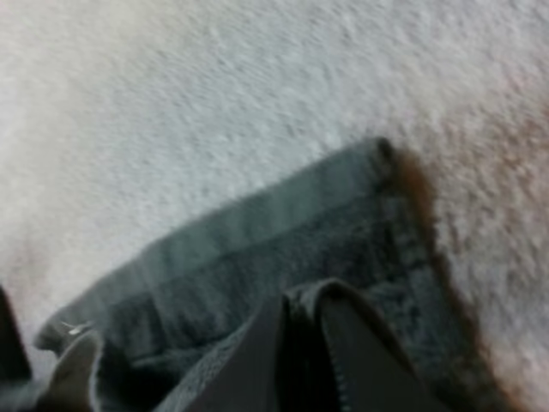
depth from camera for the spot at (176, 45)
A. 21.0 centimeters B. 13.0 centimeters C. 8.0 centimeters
A
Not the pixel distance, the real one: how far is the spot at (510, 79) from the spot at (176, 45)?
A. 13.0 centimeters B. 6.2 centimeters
A
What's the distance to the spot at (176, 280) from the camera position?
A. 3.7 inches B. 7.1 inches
B
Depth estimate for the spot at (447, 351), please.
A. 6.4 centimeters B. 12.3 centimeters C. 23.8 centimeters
B
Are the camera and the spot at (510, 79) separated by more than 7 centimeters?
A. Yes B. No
A
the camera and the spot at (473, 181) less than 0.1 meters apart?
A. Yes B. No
B
